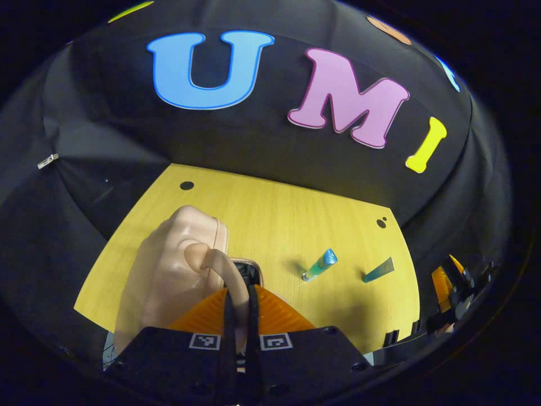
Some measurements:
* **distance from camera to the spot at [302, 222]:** 629mm.
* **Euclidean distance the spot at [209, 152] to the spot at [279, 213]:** 344mm.
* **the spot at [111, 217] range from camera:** 570mm.
